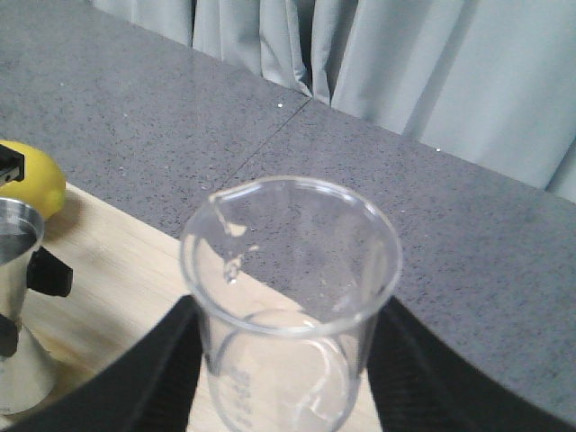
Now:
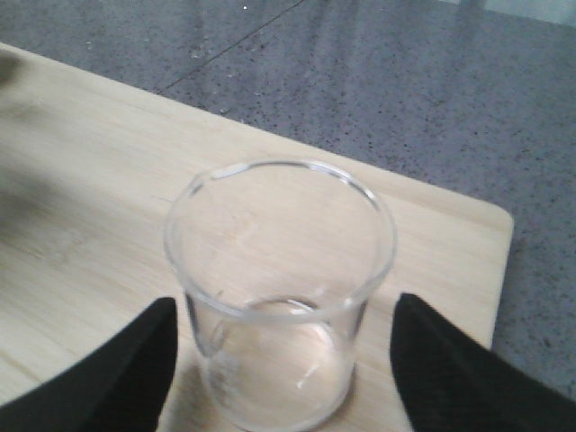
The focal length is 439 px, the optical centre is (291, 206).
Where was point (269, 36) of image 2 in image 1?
[258, 166]
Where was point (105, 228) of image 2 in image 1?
hidden
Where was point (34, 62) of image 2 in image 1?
[93, 205]
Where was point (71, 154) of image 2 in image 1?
[132, 299]
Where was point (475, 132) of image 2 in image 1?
hidden
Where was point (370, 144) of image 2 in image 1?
hidden
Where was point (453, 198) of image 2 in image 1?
hidden
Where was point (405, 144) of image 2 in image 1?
hidden
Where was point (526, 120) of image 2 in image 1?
[429, 266]
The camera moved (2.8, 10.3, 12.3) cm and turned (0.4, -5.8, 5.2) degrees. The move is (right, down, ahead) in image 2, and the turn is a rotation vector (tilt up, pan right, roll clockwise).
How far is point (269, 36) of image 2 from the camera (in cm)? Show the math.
Match in image 1: (258, 166)
Lens distortion: small
With the camera's turn undone = (258, 166) rotated by (-0.4, 5.8, -5.2) degrees = (299, 170)
Shift in y = 170 - 36 = 134 px
Pixels from centre = 170 - 206 = -36 px
Depth = (focal length · move down - pixels from centre · move ahead) / shift = (439 · 10.3 - (-36) · 12.3) / 134 = (4521.7 - (-442.8)) / 134 = 4964.5 / 134 = 37.0 cm
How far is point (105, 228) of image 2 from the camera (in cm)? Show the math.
Match in image 1: hidden, so can't triangulate
Depth ≈ 17.6 cm
